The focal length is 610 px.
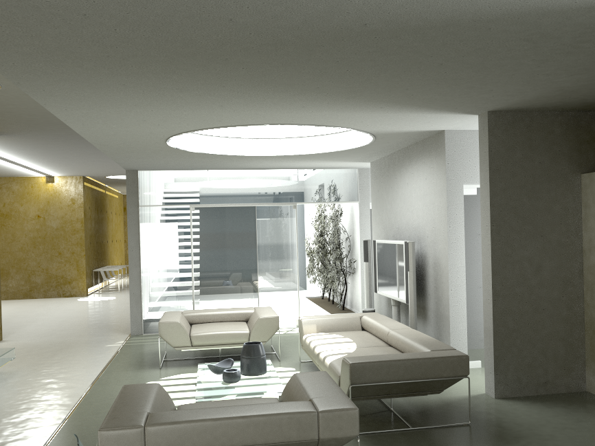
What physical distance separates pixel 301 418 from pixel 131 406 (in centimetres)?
107

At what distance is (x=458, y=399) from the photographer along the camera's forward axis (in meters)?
5.65

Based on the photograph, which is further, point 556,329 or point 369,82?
point 556,329

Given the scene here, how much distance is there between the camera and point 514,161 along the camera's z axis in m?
5.70

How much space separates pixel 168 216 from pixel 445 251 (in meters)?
5.11

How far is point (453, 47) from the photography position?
11.9ft

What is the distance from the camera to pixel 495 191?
567cm

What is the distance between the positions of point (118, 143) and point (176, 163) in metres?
2.13

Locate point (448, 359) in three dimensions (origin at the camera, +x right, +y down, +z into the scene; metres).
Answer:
(1.23, 1.11, 4.89)

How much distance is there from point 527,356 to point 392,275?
2551 mm

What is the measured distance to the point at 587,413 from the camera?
5.09m

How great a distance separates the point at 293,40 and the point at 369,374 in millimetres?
2675

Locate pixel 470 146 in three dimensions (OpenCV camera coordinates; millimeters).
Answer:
(1933, -857, 6742)

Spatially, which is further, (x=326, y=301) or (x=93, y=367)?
(x=326, y=301)

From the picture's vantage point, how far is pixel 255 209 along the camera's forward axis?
10332mm

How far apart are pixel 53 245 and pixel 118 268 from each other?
88.4 inches

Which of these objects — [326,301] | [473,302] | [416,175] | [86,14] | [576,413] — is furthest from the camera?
[326,301]

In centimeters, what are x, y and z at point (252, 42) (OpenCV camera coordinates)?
(-25, -102, 348)

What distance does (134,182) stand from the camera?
33.1 feet

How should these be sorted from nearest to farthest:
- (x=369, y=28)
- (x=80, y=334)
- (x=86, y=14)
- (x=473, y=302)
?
(x=86, y=14), (x=369, y=28), (x=473, y=302), (x=80, y=334)

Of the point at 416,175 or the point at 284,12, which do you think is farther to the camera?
the point at 416,175

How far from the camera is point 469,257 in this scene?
22.6 feet

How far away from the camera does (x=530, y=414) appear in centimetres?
511
